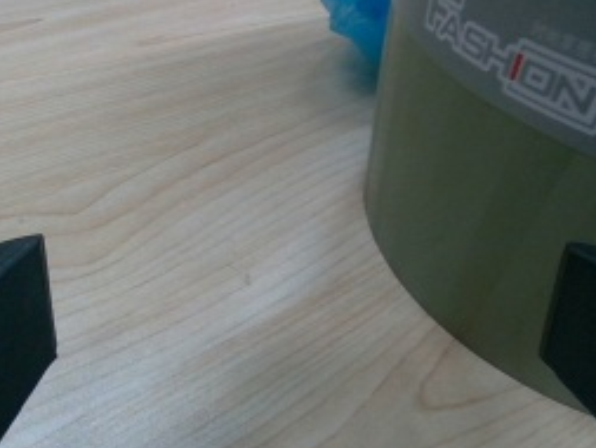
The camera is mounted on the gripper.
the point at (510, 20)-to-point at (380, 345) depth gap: 5.0 centimetres
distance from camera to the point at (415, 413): 13.7 centimetres
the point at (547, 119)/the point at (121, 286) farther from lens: the point at (121, 286)
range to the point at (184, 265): 16.4 centimetres
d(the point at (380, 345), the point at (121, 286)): 8.1 centimetres
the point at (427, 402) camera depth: 14.0 centimetres
